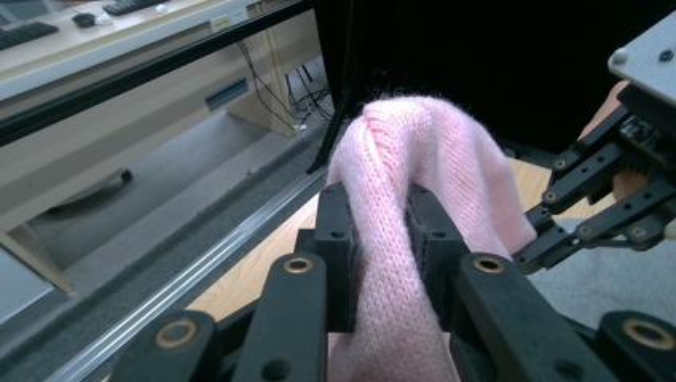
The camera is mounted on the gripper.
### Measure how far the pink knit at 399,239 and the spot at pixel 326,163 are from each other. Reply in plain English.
Roughly 61.1 inches.

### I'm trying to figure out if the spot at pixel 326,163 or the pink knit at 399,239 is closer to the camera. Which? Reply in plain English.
The pink knit at 399,239.

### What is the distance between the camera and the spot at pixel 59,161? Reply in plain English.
43.2 inches, roughly.

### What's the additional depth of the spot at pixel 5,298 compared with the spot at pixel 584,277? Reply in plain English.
By about 26.1 inches.

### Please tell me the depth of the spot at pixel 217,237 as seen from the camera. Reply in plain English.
About 53.8 inches.

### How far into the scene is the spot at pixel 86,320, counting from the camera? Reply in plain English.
Roughly 45.8 inches.

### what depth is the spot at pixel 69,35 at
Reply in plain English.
Looks like 42.6 inches.

